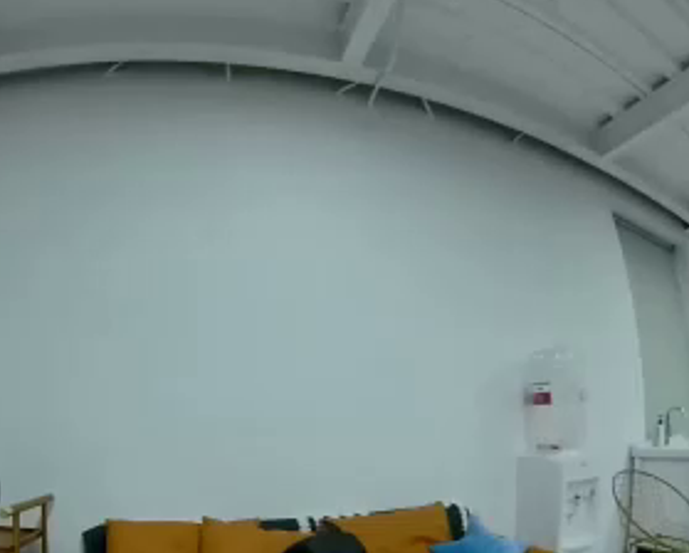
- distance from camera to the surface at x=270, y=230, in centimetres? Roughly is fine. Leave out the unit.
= 156
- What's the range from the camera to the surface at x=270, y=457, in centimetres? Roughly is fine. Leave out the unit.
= 121
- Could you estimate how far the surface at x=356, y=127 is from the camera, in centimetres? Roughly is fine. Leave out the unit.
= 197
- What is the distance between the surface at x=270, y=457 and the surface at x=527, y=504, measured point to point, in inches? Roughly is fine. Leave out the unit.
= 49
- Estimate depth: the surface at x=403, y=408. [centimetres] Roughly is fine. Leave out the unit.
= 149
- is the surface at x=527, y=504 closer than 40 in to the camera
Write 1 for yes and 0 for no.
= 0
